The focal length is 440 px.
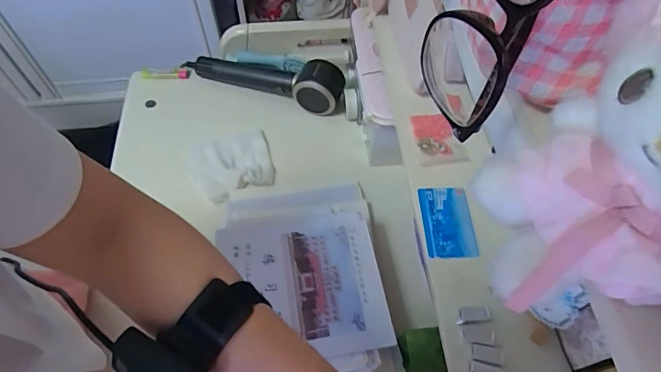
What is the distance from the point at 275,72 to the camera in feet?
2.525

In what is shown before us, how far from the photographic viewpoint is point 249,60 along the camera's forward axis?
2.571 feet

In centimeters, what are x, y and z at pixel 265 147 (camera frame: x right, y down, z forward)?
(-10.4, -6.1, 70.7)

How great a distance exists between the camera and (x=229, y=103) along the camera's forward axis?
784mm

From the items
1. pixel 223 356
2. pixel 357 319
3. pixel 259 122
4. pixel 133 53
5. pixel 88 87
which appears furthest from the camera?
pixel 133 53

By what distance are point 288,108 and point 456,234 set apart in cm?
40.0

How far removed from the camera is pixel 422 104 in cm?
56.7

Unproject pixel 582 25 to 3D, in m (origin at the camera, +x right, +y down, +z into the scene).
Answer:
(0.109, -0.069, 0.192)

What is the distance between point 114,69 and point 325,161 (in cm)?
174.5

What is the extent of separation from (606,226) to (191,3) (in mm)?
1892

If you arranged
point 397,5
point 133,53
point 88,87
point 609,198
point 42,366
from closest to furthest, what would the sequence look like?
point 609,198
point 42,366
point 397,5
point 88,87
point 133,53

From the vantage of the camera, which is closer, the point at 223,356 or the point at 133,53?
the point at 223,356

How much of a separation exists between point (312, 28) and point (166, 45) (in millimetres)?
1442

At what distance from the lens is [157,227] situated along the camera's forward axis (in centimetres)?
31.8

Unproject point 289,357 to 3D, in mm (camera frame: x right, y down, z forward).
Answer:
(-28, 117, 304)

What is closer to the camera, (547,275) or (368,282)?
(547,275)

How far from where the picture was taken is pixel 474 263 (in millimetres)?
459

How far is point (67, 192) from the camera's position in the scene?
0.265 meters

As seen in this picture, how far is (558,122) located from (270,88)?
0.619 metres

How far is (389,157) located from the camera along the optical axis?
0.703 m

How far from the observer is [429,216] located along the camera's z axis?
0.492 m

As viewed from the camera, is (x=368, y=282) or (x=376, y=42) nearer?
(x=368, y=282)

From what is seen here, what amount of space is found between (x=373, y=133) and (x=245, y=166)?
0.670 feet
